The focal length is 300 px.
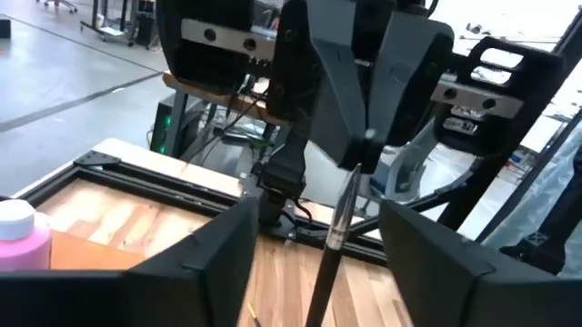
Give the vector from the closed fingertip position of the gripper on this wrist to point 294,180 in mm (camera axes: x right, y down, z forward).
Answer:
(-8, 7, 436)

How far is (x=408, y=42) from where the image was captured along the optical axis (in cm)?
11.7

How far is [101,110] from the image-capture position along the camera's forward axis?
2.639m

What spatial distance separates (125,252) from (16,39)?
439.4 centimetres

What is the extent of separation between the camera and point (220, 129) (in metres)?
2.533

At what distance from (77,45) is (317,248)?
481.4 cm

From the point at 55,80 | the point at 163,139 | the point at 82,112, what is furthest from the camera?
the point at 55,80

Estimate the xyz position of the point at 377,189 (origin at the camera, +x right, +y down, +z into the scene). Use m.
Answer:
(0.571, 0.157, 1.978)

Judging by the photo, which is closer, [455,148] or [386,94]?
[386,94]

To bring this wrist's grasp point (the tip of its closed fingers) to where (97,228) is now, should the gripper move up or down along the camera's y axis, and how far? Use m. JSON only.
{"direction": "down", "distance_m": 0.079}

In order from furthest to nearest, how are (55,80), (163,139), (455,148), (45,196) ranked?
1. (55,80)
2. (163,139)
3. (45,196)
4. (455,148)

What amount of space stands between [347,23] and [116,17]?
5.836 metres

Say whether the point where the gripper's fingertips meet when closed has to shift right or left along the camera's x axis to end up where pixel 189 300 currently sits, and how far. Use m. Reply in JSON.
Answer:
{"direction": "left", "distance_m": 0.029}

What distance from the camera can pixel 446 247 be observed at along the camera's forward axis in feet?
0.227

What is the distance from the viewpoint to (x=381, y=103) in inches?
3.69

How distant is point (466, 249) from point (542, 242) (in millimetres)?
711

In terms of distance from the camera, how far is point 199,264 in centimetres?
6.1

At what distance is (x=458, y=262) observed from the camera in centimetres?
6.3

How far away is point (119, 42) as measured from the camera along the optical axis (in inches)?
188.96

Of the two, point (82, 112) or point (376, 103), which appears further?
point (82, 112)

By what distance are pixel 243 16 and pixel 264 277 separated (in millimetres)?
439

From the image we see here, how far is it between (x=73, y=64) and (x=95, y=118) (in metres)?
1.359

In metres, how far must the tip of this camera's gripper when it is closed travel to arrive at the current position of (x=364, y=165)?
0.035

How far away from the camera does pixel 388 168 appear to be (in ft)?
7.313

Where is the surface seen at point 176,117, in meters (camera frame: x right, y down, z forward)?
(-0.621, -0.259, 1.574)

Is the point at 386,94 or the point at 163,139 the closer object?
the point at 386,94

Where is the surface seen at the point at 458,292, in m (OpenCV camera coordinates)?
(0.036, 0.027, 0.063)
